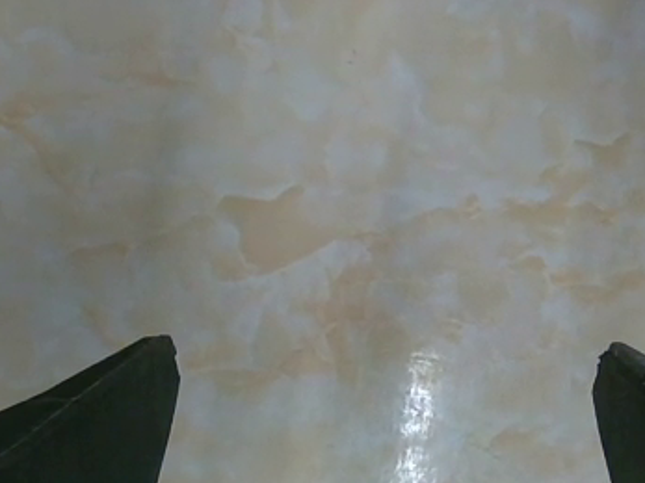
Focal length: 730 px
I want to know how far the spot at [361, 255] is from the spot at [8, 175]. Measure in centimetres. Answer in a sentence.
Answer:
A string stretched from the spot at [361, 255] to the spot at [8, 175] would measure 12.2 centimetres.
What's the camera's distance to the spot at [8, 175]? Measure in centimetres. Answer in a sentence.
Answer:
From where the picture was taken, the spot at [8, 175] is about 24.3 centimetres away.
Tell me how far into the scene the spot at [361, 255] sits, measured from the camera. Measure in centimetres. Answer in a sentence.
Answer:
The image puts the spot at [361, 255] at a depth of 27.1 centimetres.
Taking 52 centimetres as the threshold, is the spot at [315, 43] beyond it from the camera? Reply YES or NO.
Answer:
NO
